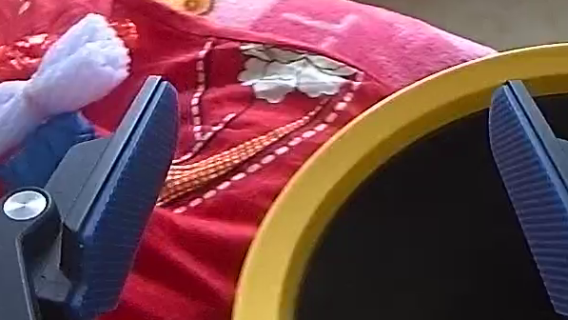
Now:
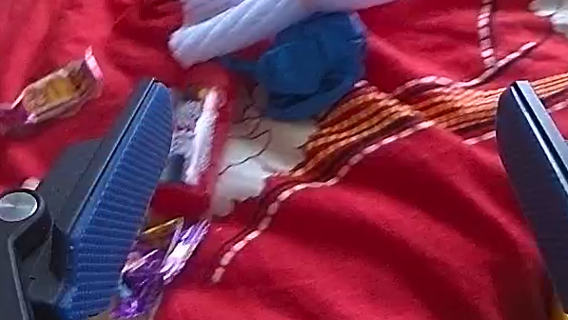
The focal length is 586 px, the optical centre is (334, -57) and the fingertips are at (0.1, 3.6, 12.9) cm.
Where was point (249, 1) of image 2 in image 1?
out of view
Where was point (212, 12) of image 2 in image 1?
out of view
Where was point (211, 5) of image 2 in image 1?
out of view
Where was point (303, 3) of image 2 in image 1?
[33, 111]
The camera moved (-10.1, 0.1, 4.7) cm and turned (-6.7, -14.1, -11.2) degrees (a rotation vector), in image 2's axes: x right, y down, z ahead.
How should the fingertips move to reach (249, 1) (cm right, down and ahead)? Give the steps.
In image 1: out of view, so can't triangulate
Estimated depth: about 32.0 cm
Right of the camera = (x - centre x) * depth / focal length = (249 - 334) * 32.0 / 586 = -4.6 cm
Down from the camera = (y - centre y) * depth / focal length = (1 - (-57)) * 32.0 / 586 = 3.2 cm
Offset = (right, down, depth) - fingertips = (-4.6, 3.2, 32.0) - (0.1, 3.6, 12.9) = (-4.7, -0.4, 19.1) cm
Would the fingertips close on that exact spot? no
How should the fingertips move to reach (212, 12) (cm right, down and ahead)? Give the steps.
In image 1: out of view, so can't triangulate
Estimated depth: about 33.4 cm
Right of the camera: about -7.1 cm
Down from the camera: about 4.0 cm
Offset = (right, down, depth) - fingertips = (-7.1, 4.0, 33.4) - (0.1, 3.6, 12.9) = (-7.2, 0.4, 20.5) cm
Would the fingertips close on that exact spot? no
